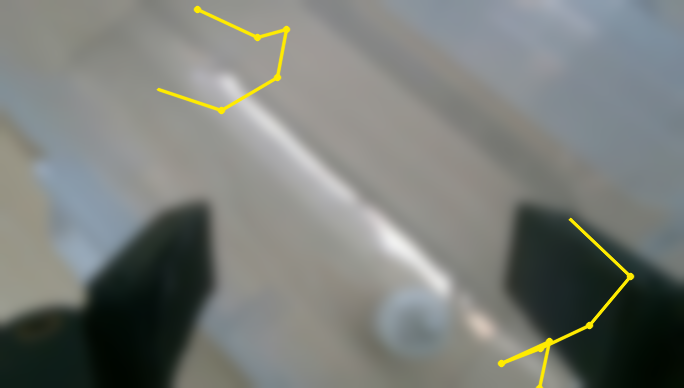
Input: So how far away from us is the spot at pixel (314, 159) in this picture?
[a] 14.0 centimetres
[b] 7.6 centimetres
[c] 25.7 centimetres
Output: c
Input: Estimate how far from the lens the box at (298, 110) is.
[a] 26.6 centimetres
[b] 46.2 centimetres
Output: a
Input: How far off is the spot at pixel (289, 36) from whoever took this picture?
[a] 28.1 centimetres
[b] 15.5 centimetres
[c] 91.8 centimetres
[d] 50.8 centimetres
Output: a
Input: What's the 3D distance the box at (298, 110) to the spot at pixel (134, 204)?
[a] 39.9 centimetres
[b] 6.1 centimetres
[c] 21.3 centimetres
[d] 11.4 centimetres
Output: d
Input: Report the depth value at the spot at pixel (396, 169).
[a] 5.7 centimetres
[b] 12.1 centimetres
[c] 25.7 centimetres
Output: c
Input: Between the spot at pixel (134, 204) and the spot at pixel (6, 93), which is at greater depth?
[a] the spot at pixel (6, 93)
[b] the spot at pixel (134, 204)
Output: b
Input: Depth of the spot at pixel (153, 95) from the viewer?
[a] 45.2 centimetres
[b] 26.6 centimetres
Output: b
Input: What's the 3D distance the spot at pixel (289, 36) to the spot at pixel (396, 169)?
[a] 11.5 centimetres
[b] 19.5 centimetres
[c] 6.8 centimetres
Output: a
